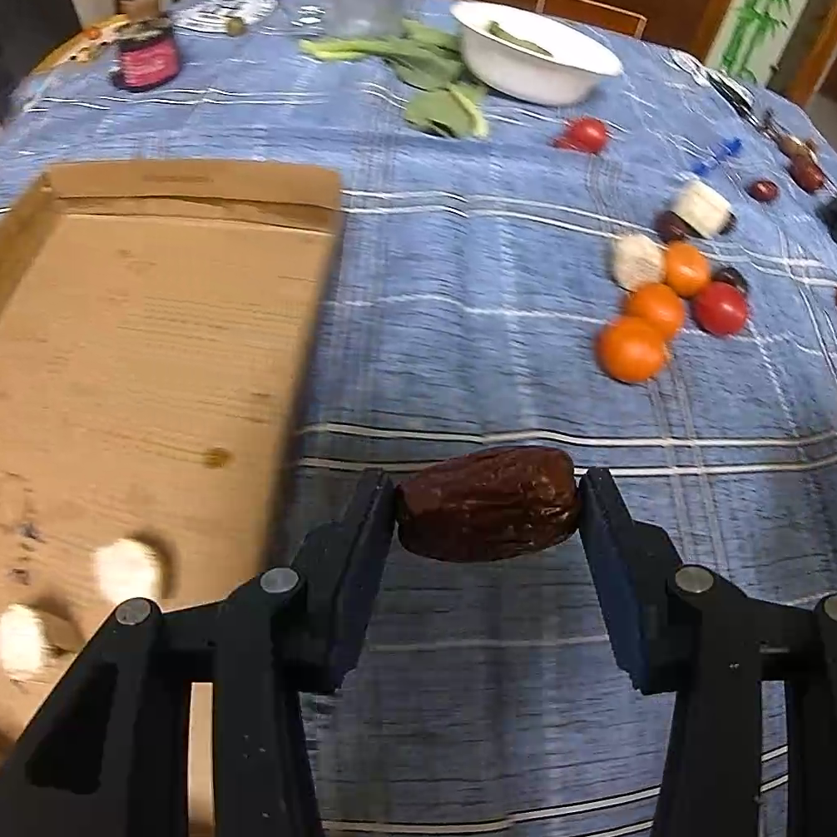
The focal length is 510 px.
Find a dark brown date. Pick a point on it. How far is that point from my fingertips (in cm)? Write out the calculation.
Where the fingertips would meet: pixel (486, 480), depth ≈ 13.1 cm
Dark brown date: pixel (487, 516), depth ≈ 10.5 cm
Forward = object depth - fingertip depth = 10.5 - 13.1 = -2.6 cm
Right of the fingertips ≈ 0.0 cm
Down from the fingertips ≈ 0.1 cm
Distance = √(forward² + right² + down²) = √((-2.6)² + 0.0² + 0.1²) = 2.6 cm
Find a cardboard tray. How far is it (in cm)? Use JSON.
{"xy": [99, 320], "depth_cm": 20.1}
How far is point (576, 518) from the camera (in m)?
0.108
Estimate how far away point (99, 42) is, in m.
0.764
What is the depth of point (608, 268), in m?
0.293
